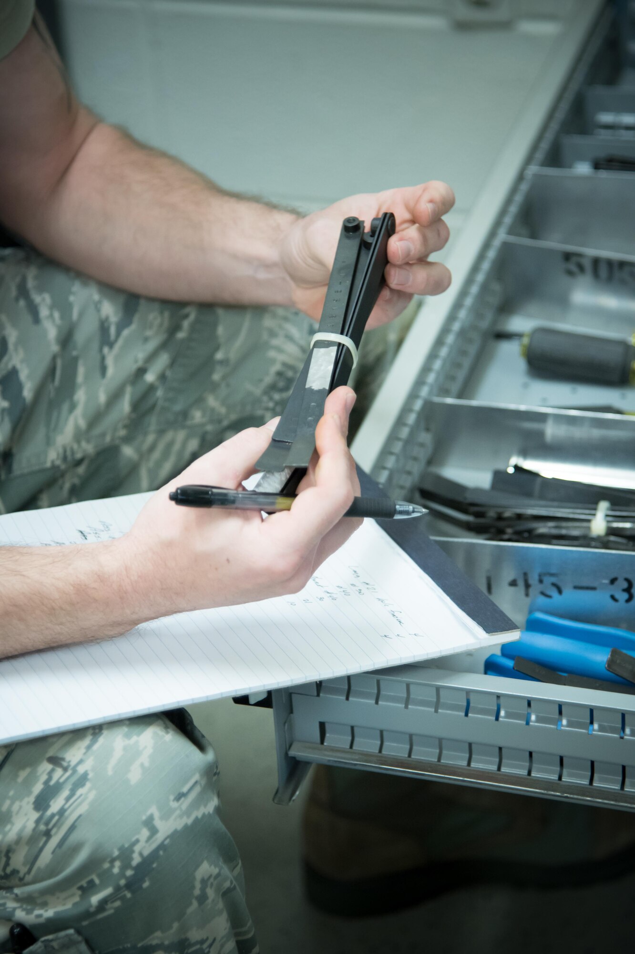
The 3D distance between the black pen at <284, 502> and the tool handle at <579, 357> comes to 0.408 metres.
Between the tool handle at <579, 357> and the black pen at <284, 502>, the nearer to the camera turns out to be the black pen.
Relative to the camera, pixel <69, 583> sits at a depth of 0.641 metres.
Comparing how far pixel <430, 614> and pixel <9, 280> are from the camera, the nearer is pixel <430, 614>.
